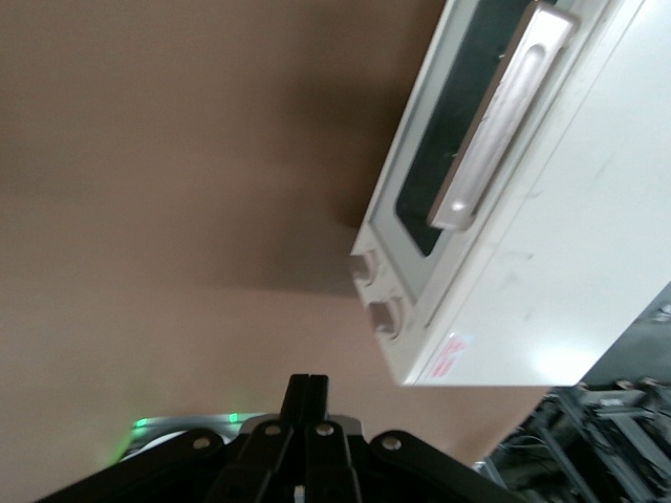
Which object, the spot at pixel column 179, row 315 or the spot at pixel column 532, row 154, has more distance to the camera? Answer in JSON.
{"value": "spot at pixel column 179, row 315"}
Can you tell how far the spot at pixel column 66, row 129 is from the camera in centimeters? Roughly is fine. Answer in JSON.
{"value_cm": 34}
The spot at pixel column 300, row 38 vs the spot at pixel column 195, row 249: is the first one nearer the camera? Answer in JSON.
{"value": true}
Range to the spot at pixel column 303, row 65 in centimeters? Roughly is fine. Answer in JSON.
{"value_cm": 36}
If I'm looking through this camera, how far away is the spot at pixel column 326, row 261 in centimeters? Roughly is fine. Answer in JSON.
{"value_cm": 50}
